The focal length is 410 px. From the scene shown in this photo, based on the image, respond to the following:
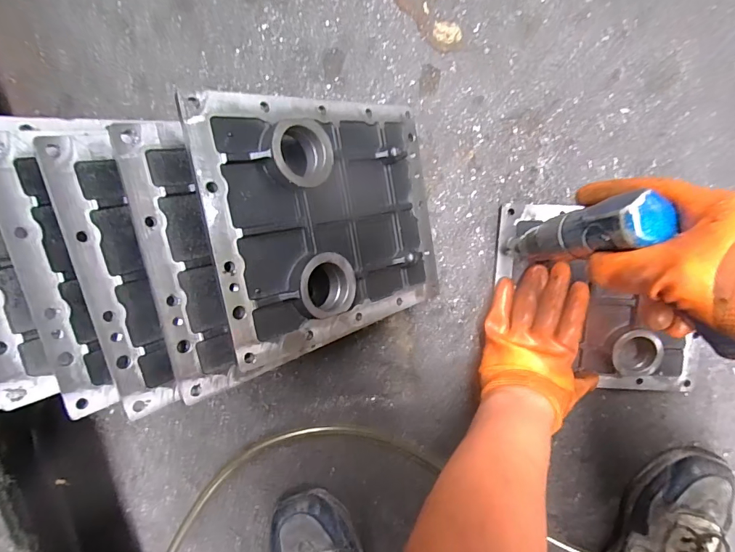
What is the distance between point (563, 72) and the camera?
0.452 metres

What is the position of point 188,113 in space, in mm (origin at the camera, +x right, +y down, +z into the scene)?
(-130, -118, 297)

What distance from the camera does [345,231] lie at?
0.385m

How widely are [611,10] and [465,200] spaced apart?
0.255 meters

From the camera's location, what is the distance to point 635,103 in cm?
45.6

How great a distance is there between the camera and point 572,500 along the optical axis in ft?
1.693

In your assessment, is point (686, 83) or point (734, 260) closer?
point (734, 260)

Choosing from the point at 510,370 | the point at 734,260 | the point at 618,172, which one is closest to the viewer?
the point at 734,260

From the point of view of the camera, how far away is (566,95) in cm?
45.5

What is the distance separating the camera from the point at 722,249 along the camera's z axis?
22.4 cm

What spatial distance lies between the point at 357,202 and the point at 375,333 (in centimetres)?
17.2

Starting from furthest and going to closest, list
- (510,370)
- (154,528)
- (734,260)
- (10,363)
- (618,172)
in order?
(154,528) → (618,172) → (510,370) → (10,363) → (734,260)

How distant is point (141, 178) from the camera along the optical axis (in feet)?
0.971

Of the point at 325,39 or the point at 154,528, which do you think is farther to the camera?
the point at 154,528

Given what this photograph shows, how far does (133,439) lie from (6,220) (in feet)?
1.067

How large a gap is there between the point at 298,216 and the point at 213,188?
71 mm

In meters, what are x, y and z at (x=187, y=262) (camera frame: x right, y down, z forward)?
(-0.137, -0.010, 0.312)

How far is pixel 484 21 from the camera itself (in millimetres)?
446

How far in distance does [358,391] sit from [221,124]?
0.338 meters

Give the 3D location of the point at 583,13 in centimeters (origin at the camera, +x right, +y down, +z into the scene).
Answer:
(23.5, -28.5, 44.4)

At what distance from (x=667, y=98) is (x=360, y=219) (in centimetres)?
37.4

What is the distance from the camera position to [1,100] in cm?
42.9

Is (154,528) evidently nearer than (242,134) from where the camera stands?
No
